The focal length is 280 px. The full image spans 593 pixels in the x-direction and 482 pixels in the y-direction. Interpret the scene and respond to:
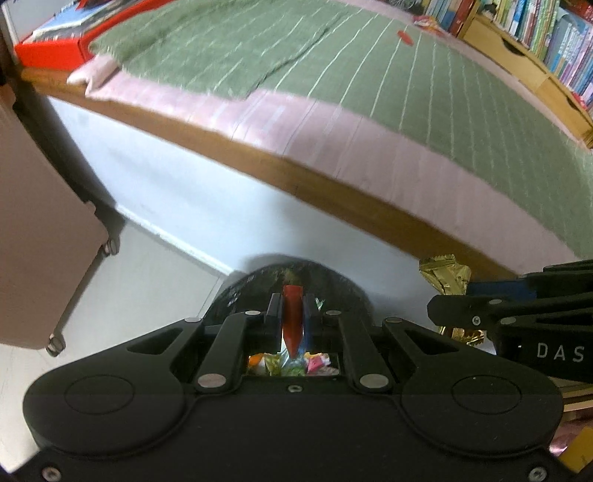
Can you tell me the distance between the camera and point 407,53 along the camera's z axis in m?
0.315

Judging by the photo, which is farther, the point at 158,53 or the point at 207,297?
the point at 207,297

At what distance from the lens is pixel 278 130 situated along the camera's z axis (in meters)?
0.212

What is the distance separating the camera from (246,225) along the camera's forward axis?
1.418 ft

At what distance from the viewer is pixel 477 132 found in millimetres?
266

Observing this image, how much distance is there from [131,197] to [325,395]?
703 mm

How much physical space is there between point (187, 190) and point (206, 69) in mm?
224

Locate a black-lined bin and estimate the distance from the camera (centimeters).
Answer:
(344,287), 45.2 centimeters

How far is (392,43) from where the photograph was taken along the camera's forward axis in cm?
32.1

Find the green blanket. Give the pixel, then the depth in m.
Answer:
(370, 74), 0.267 m

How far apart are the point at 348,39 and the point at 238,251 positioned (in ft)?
1.462

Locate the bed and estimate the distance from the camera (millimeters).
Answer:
(333,178), 205 millimeters

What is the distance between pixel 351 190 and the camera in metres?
0.208

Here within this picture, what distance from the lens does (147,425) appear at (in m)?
0.040

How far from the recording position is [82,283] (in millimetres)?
713

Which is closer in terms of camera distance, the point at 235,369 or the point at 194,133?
the point at 235,369

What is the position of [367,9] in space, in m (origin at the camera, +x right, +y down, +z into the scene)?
(0.142, -0.438, 0.394)

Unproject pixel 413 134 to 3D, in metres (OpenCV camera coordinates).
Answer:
(0.114, -0.095, 0.237)

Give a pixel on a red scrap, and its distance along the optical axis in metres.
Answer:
[292,318], 0.126 metres

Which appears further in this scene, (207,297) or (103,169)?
(207,297)
